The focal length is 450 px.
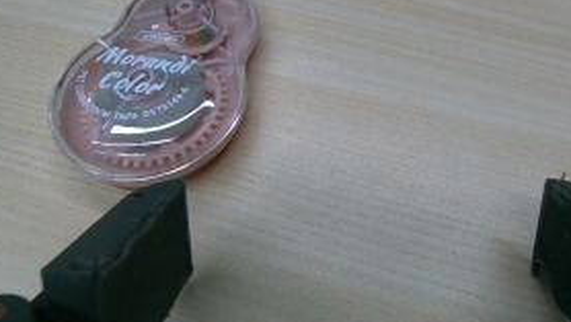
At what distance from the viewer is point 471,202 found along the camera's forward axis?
11.0cm

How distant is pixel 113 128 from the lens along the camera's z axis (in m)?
0.119

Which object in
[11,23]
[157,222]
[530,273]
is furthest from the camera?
[11,23]

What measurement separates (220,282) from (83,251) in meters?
0.046

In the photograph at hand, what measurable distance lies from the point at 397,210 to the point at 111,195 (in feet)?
0.246

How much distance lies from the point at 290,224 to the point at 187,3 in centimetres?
7.7

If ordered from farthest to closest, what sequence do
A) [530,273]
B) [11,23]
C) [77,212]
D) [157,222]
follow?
1. [11,23]
2. [77,212]
3. [530,273]
4. [157,222]

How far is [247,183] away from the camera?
12.0 centimetres

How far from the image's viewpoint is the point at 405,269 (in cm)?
10.3

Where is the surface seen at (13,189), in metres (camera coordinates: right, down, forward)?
(-0.073, 0.008, 0.126)

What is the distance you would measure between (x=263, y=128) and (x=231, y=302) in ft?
0.161

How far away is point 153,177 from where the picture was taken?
0.385ft

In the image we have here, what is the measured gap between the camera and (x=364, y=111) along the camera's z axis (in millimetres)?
128

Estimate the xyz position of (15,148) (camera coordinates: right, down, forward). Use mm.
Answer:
(-77, -3, 133)

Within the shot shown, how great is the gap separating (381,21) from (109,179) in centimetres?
9.6

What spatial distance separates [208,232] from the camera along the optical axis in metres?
0.113

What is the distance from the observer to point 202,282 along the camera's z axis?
107 mm

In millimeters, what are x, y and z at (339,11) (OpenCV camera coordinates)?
(19, -50, 150)

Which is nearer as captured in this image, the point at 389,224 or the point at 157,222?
the point at 157,222

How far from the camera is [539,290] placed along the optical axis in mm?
97

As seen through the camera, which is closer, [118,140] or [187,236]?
[187,236]

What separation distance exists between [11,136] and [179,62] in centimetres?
5.5

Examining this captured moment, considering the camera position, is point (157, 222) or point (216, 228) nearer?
point (157, 222)
